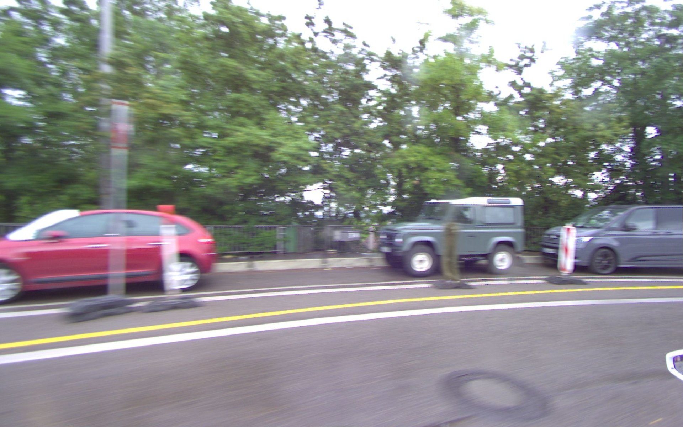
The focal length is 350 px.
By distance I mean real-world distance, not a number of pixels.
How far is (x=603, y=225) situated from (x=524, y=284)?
392cm

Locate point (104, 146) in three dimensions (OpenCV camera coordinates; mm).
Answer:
(-6528, -1810, 9541)

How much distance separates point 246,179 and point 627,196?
602 inches

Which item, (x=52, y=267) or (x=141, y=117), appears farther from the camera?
(x=141, y=117)

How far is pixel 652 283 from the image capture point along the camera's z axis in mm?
8039

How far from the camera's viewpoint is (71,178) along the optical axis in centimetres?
1037

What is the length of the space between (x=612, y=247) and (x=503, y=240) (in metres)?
2.91

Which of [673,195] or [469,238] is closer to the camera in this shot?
[469,238]

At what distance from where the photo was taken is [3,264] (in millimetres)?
5383

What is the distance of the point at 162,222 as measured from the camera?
5.34 meters

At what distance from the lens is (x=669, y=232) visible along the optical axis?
9662mm

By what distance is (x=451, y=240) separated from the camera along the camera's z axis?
7521 millimetres

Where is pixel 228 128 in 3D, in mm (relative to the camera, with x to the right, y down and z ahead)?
(-3440, -2492, 10384)

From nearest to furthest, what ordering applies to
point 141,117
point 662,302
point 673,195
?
point 662,302 → point 141,117 → point 673,195

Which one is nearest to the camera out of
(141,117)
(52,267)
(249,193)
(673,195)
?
(52,267)

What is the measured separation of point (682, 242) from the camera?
960cm

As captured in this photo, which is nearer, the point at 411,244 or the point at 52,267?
the point at 52,267

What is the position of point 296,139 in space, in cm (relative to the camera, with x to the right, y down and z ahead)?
(-154, -241, 1146)

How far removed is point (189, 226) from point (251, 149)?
5.94 metres

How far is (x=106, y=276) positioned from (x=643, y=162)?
2022cm

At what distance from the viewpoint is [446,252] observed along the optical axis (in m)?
7.62

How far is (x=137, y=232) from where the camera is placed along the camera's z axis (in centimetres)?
625

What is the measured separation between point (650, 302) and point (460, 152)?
8779 millimetres
